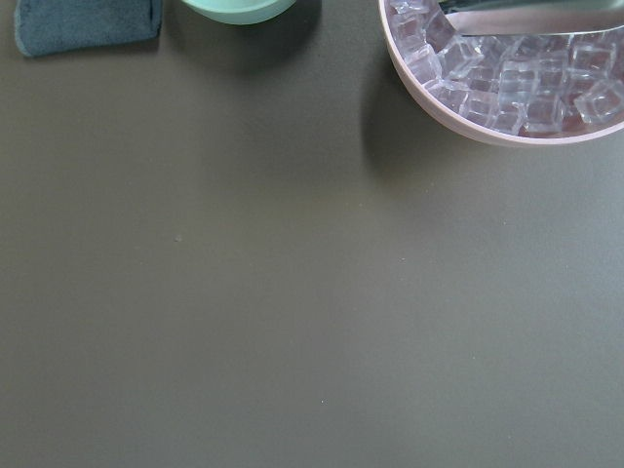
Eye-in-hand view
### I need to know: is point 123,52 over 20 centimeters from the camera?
yep

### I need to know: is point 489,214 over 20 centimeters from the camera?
yep

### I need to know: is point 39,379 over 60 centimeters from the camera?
nope

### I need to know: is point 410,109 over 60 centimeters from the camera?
nope

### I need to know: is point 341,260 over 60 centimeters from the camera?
nope

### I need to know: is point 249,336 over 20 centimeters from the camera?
yep

